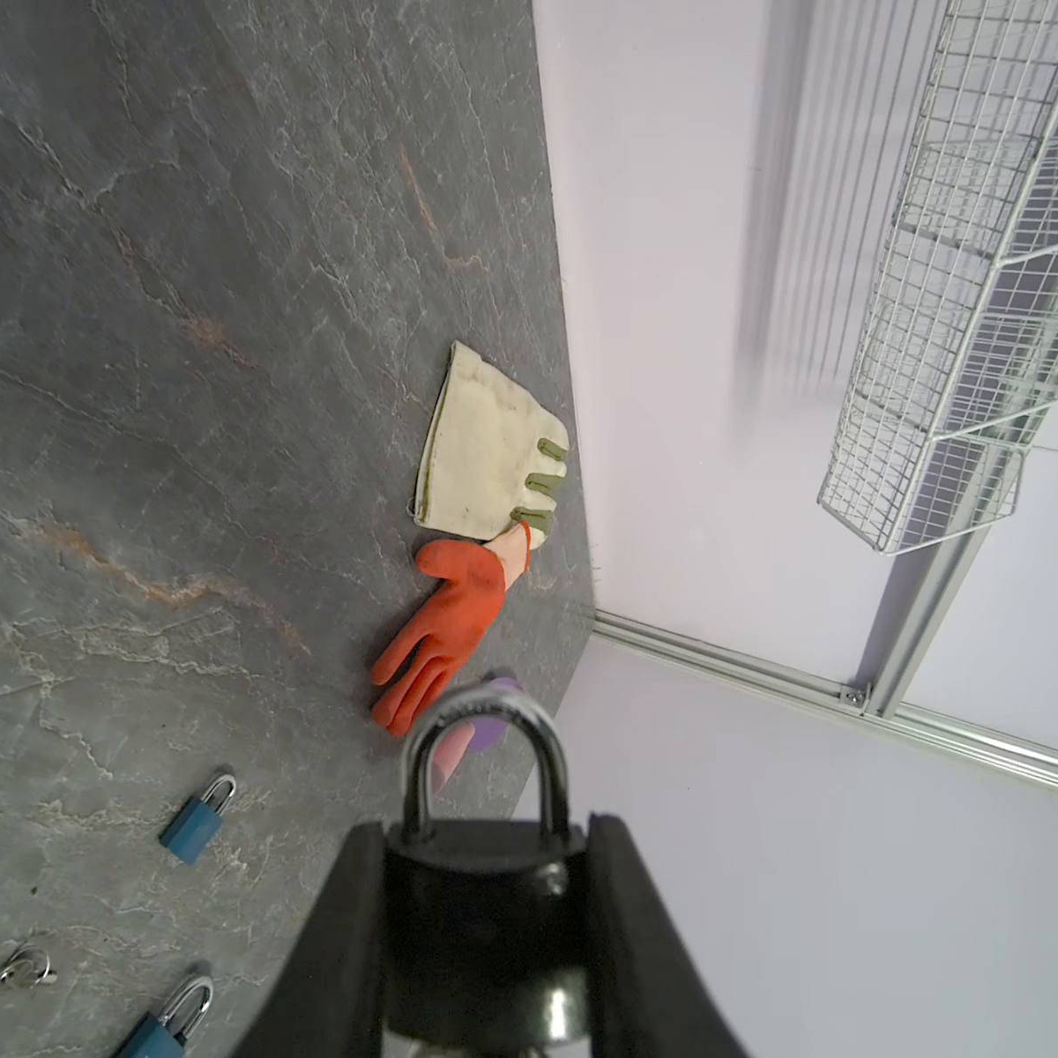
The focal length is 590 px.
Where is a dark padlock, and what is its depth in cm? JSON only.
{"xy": [482, 879], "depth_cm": 8.0}
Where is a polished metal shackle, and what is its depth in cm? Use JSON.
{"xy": [488, 699], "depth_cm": 9.2}
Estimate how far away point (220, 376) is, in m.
0.278
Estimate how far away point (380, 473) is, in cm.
39.4
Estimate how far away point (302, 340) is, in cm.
31.5
